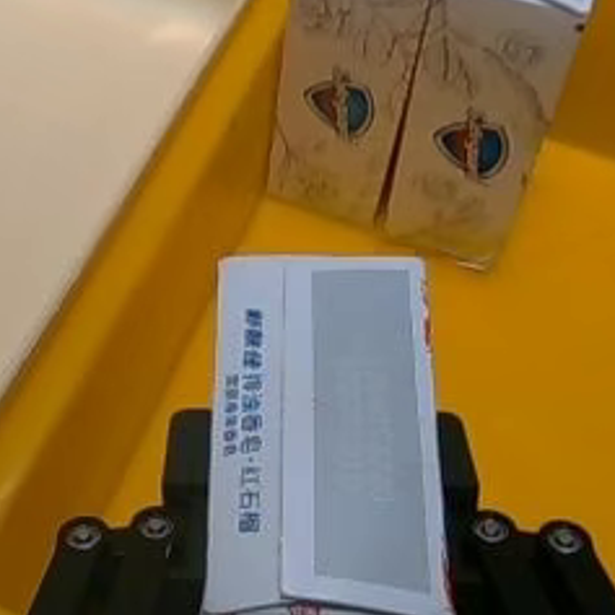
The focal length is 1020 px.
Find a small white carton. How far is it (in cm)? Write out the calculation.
Pixel: (328, 512)
Edge pixels: (211, 459), (437, 459)
Size in pixels = 437 - 211 = 226 px
Actual size ≈ 3.3 cm
Depth = focal length · actual size / size in pixels = 1020 · 3.3 / 226 = 14.9 cm
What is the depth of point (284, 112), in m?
0.287
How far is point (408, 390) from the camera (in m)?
0.155
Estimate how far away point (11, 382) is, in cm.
19.3
